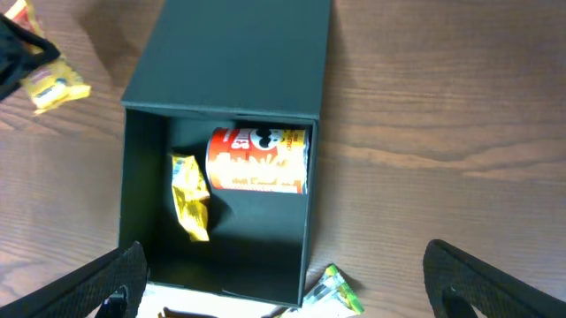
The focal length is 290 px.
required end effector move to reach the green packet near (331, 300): Right 6 centimetres; down 21 centimetres; forward 16 centimetres
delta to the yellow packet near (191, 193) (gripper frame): Left 11 centimetres; down 11 centimetres; forward 22 centimetres
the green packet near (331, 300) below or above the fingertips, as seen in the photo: Below
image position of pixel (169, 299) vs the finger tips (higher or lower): Lower
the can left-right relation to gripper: Left
